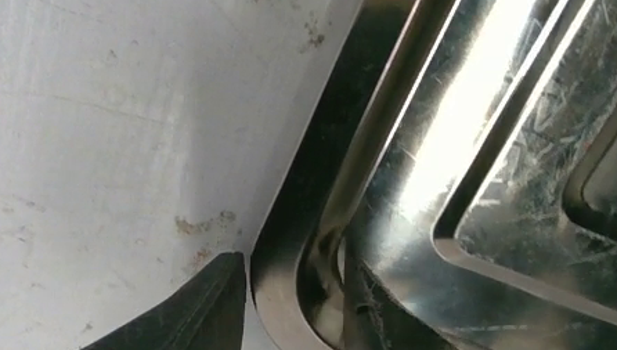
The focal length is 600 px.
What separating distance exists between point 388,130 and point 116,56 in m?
0.06

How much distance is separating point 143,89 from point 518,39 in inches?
3.29

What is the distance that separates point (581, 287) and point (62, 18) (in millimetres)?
142

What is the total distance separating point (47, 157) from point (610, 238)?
14.0 centimetres

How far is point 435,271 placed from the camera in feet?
0.51

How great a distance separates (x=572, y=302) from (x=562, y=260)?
1.4 cm

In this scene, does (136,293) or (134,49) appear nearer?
(134,49)

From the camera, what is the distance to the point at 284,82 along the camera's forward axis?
0.441 feet

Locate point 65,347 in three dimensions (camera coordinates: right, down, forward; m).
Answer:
(-0.068, 0.049, 0.166)

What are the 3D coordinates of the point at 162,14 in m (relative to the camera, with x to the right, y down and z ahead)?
(-0.031, -0.034, 0.129)

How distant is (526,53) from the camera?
5.17 inches

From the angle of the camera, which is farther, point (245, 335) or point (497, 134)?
point (245, 335)

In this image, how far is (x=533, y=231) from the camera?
14.9 centimetres

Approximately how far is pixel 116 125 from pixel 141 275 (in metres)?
0.04

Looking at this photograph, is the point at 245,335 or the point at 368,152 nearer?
the point at 368,152

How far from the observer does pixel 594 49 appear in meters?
0.13

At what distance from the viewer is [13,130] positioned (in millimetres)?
141

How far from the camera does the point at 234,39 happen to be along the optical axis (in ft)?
0.43

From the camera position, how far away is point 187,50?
13.2 centimetres

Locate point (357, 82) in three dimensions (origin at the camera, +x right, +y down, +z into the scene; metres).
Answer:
(0.011, -0.020, 0.134)

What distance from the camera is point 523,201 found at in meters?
0.15
